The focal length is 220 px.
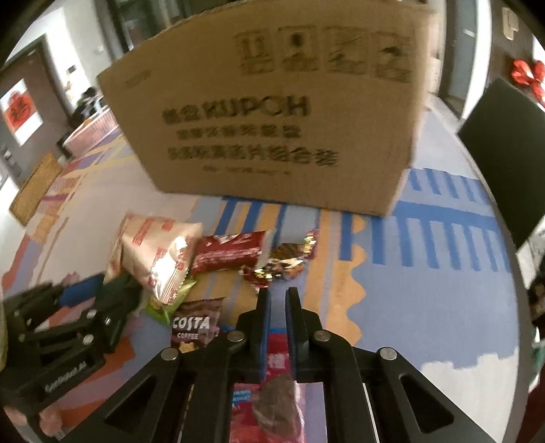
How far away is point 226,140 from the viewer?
0.137 m

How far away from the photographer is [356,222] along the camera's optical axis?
15.9cm

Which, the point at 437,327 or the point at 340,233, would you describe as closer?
the point at 437,327

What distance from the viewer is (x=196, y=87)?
0.346 ft

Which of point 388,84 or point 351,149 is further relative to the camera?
point 351,149

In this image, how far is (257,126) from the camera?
0.121 meters

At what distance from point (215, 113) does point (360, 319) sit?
0.155m

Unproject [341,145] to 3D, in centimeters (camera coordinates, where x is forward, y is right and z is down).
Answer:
(11.5, 3.9, -4.4)

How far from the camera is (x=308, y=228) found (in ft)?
0.537

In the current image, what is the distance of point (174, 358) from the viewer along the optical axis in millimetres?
60

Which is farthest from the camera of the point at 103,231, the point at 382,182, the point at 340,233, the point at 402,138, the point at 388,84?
the point at 103,231

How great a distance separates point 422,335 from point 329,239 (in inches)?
3.81

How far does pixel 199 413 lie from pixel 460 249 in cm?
19.8

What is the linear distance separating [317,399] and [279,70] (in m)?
0.177

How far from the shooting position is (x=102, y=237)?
0.660ft

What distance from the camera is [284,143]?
12.6cm

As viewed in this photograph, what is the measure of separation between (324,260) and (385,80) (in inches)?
4.63

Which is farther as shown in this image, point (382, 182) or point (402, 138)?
point (382, 182)

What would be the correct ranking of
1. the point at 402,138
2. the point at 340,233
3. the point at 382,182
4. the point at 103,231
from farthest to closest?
the point at 103,231 → the point at 340,233 → the point at 382,182 → the point at 402,138

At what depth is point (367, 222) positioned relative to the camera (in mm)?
158

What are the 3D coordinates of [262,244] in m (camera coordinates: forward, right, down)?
(0.142, -0.006, 0.015)

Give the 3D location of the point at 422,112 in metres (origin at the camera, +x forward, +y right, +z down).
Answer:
(0.081, 0.076, -0.057)

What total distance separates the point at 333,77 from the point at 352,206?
0.097 meters
